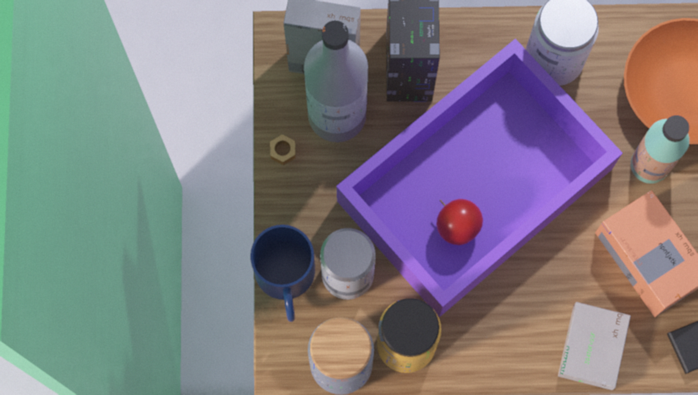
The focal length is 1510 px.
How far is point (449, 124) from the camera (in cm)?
196.9
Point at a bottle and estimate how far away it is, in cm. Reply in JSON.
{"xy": [336, 85], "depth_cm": 176.9}
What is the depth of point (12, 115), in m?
1.42
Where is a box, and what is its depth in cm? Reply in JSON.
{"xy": [594, 346], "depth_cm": 187.3}
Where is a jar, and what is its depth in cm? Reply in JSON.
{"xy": [408, 335], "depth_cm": 177.0}
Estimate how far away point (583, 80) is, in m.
1.99
